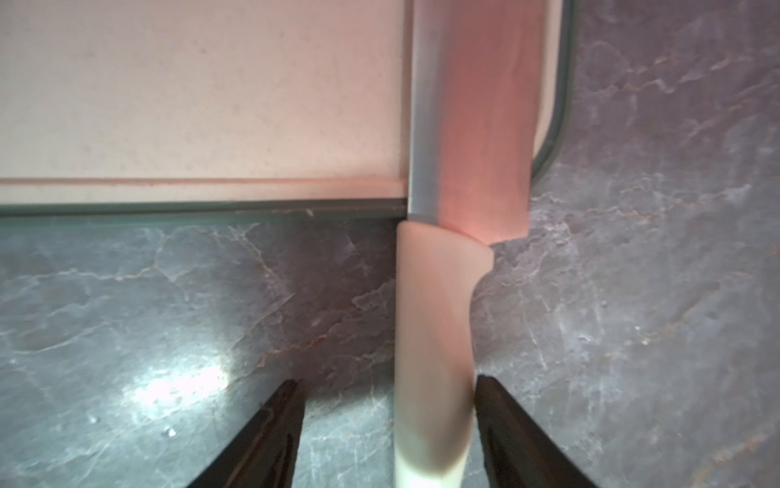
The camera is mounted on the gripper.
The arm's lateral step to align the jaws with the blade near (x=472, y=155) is 2.8 centimetres right.
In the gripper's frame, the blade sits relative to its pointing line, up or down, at 7.1 centimetres up.
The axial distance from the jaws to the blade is 3.0 centimetres.
